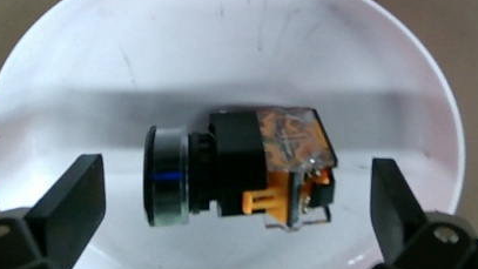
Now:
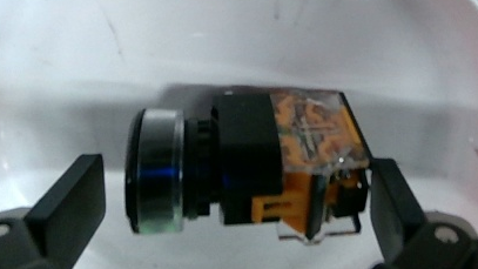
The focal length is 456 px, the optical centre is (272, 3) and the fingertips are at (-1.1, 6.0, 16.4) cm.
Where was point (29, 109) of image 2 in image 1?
[59, 129]
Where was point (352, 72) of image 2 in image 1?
[321, 90]
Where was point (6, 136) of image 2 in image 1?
[39, 152]
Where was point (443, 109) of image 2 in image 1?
[393, 115]
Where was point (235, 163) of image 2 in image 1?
[229, 165]
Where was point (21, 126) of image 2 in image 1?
[52, 142]
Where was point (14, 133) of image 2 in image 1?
[46, 148]
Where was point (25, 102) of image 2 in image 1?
[55, 123]
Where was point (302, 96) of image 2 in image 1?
[282, 113]
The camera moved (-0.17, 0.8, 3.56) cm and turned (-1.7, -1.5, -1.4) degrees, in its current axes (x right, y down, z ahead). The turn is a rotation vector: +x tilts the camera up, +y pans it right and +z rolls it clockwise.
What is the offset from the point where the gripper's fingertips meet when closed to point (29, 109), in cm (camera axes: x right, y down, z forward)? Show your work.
Same point in image 1: (59, 129)
Lens distortion: small
Corrected for the turn = (59, 129) rotated by (1.7, 1.5, 1.4) degrees = (72, 108)
Shift in x = 72 − 29 = 43 px
Pixels from centre = 72 − 272 = -200 px
Depth = (focal length × move right − pixels from centre × move ahead) / shift = (456 × (-0.17) − (-200) × 3.56) / 43 = (-77.52 − (-712)) / 43 = 634.48 / 43 = 14.8 cm
Right of the camera = (x − centre x) × depth / focal length = (29 − 272) × 14.8 / 456 = -7.9 cm
Down from the camera = (y − centre y) × depth / focal length = (109 − 3) × 14.8 / 456 = 3.4 cm
From the fingertips = (right, down, depth) − fingertips = (-7.9, 3.4, 14.8) − (-1.1, 6.0, 16.4) = (-6.8, -2.6, -1.6) cm
Between the fingers? no
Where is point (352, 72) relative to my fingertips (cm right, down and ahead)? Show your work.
Same point in image 1: (321, 90)
Lens distortion: small
Corrected for the turn = (321, 90) rotated by (1.7, 1.5, 1.4) degrees = (331, 78)
Shift in x = 331 − 352 = -21 px
Pixels from centre = 331 − 272 = 59 px
Depth = (focal length × move right − pixels from centre × move ahead) / shift = (456 × (-0.17) − 59 × 3.56) / (-21) = (-77.52 − 210.04) / (-21) = -287.56 / (-21) = 13.7 cm
Right of the camera = (x − centre x) × depth / focal length = (352 − 272) × 13.7 / 456 = 2.4 cm
Down from the camera = (y − centre y) × depth / focal length = (72 − 3) × 13.7 / 456 = 2.1 cm
From the fingertips = (right, down, depth) − fingertips = (2.4, 2.1, 13.7) − (-1.1, 6.0, 16.4) = (3.5, -3.9, -2.7) cm
Between the fingers? no
